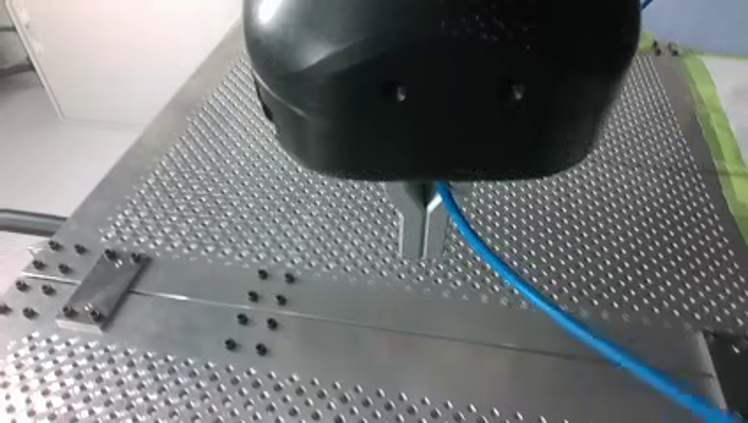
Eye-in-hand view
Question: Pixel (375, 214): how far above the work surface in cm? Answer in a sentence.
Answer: Pixel (375, 214) is 0.0 cm above the work surface.

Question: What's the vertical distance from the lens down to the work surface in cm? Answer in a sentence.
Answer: The camera is 43.5 cm above the work surface.

